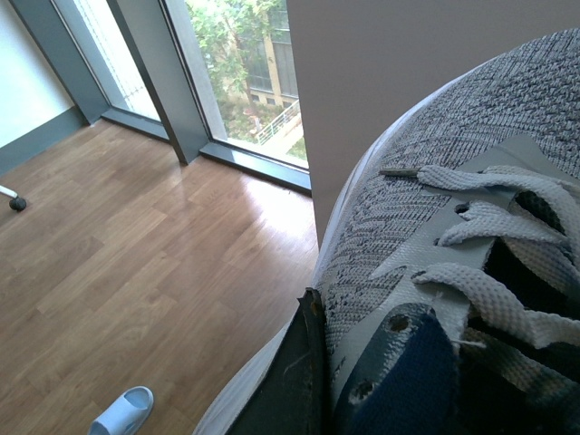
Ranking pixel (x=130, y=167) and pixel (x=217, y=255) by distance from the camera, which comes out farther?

pixel (x=130, y=167)

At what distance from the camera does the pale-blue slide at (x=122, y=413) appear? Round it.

0.9 metres

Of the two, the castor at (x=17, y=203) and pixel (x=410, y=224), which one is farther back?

the castor at (x=17, y=203)

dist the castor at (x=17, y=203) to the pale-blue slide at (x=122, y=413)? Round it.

1.2 metres

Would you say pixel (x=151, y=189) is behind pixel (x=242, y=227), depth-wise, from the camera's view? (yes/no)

yes

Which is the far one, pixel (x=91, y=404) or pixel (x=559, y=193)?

pixel (x=91, y=404)

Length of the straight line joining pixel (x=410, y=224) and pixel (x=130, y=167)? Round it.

1.9 metres

